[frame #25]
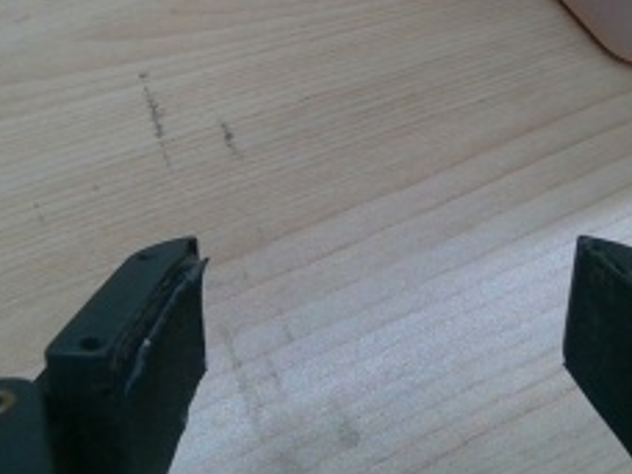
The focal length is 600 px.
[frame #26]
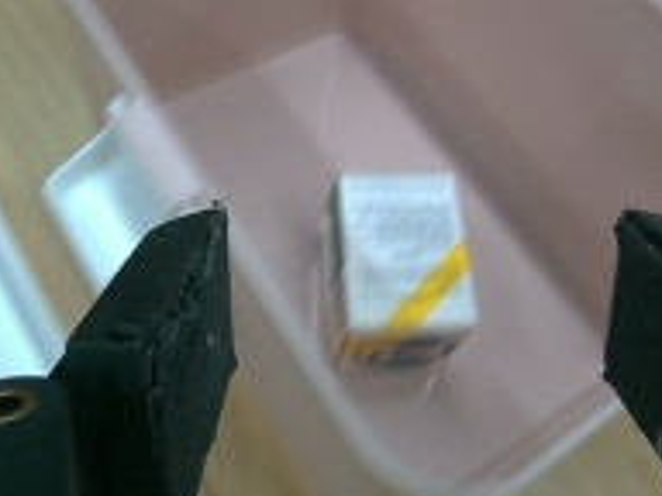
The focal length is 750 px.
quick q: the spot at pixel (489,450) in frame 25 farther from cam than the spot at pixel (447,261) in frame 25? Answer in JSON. {"value": false}
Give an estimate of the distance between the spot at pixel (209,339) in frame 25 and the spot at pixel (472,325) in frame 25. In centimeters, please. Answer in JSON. {"value_cm": 7.3}
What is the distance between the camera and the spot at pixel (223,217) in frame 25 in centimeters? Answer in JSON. {"value_cm": 18.4}
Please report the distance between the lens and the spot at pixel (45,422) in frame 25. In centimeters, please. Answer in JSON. {"value_cm": 6.4}
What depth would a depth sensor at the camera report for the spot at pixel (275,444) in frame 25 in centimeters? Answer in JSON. {"value_cm": 15.3}
